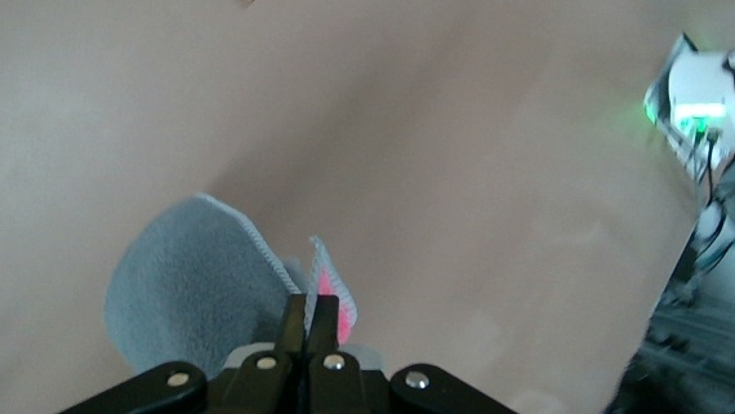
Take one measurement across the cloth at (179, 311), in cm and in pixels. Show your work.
True span ≈ 7.3 cm
Endpoints: (127, 361), (261, 235)
Span in pixels = √((261 - 127)² + (361 - 235)²) = 184 px
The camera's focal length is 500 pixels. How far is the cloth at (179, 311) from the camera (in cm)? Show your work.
Depth = focal length × true span / span in pixels = 500 × 7.3 / 184 = 19.8 cm
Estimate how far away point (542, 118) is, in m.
0.824
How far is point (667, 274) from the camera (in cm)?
94.7
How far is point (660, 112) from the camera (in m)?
0.958
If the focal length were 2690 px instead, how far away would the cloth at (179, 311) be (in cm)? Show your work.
Depth = focal length × true span / span in pixels = 2690 × 7.3 / 184 = 106.7 cm
